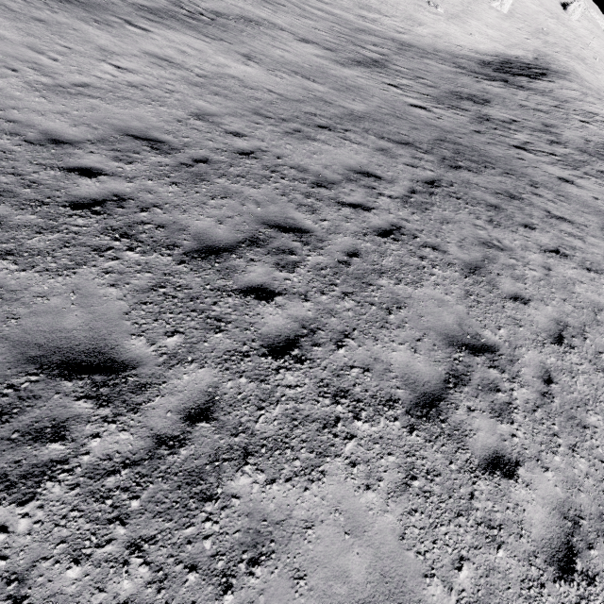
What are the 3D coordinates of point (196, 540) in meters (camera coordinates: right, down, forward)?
(-0.93, 2.12, 2.68)

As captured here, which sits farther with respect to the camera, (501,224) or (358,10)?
(358,10)

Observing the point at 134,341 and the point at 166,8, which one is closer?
the point at 134,341

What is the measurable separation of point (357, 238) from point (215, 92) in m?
7.60

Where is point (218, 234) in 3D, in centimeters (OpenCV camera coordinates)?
(-150, -121, 543)

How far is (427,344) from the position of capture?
5.02 meters

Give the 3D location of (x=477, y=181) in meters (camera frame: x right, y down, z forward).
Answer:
(6.22, -4.28, 10.73)

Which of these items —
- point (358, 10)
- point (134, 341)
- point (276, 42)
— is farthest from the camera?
point (358, 10)

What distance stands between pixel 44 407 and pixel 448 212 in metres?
9.40

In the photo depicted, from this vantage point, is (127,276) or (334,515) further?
(127,276)

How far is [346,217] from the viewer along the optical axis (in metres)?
6.97

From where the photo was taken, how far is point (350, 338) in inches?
183

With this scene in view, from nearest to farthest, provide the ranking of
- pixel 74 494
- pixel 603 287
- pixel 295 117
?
pixel 74 494
pixel 603 287
pixel 295 117

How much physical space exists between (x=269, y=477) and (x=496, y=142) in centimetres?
1821

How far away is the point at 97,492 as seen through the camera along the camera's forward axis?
8.91ft

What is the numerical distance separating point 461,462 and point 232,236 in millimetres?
4925

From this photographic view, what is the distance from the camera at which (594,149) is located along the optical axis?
1922 centimetres

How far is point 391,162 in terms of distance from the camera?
986 centimetres

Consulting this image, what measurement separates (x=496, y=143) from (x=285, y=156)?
1255 centimetres

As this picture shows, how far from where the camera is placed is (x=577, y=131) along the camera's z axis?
2148 cm

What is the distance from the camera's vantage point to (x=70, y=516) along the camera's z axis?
2566 mm

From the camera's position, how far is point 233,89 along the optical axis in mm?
10500

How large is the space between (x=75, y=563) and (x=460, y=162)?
14.3 m
